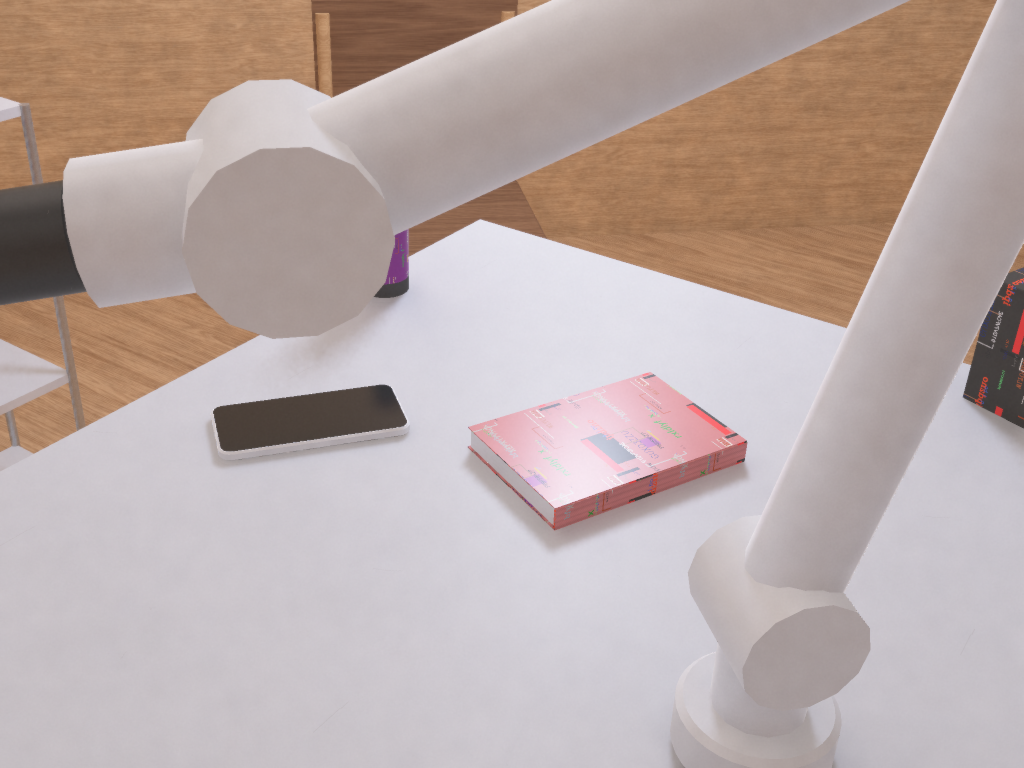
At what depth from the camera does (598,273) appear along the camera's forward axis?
1.239 metres

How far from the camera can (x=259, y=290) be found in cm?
40.9

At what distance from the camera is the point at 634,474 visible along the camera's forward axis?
35.06 inches

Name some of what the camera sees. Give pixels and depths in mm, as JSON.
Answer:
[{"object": "phone", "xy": [307, 422], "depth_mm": 958}]

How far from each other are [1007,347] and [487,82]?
717 millimetres

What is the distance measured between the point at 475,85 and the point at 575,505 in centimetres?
48.7

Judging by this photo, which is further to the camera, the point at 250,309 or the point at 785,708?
the point at 785,708

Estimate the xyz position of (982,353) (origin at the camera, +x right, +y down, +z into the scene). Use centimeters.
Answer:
(39.9, -2.6, 101.4)

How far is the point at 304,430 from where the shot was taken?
37.31 inches

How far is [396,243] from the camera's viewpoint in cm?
114.8

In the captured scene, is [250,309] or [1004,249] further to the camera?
[1004,249]

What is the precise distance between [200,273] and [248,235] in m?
0.021

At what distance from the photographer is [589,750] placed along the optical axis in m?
0.683

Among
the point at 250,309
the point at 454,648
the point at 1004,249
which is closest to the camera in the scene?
the point at 250,309

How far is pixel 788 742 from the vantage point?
0.647m

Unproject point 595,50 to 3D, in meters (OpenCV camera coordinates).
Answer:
(0.029, -0.117, 0.419)

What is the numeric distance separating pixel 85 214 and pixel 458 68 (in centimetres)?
13.7

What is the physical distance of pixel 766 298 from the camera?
3.214m
